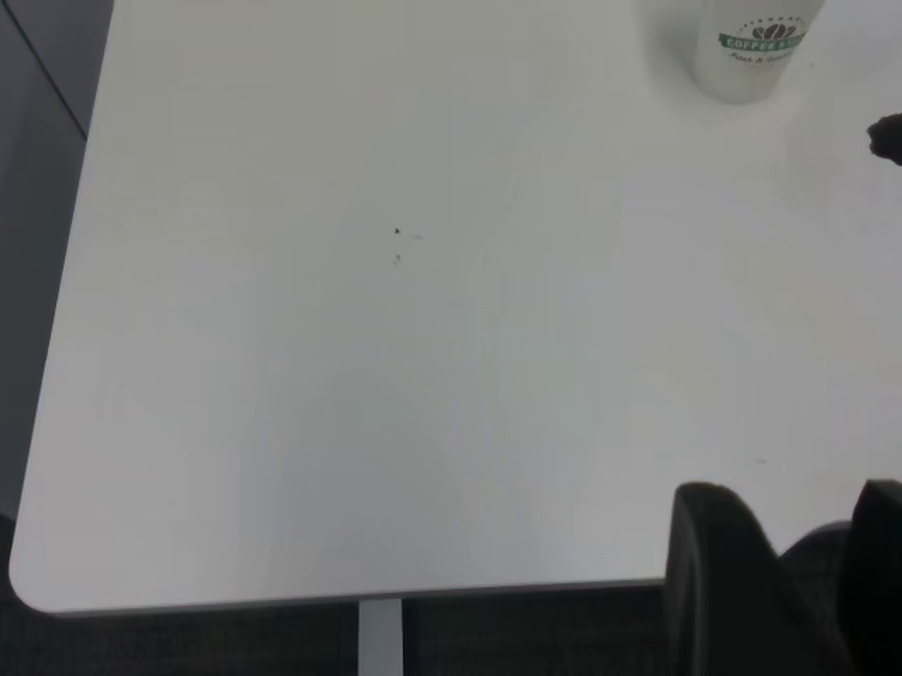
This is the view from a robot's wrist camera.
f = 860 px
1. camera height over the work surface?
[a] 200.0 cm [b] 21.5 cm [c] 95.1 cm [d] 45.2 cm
d
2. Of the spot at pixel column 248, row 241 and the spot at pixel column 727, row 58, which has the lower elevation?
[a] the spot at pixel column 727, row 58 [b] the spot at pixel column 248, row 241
b
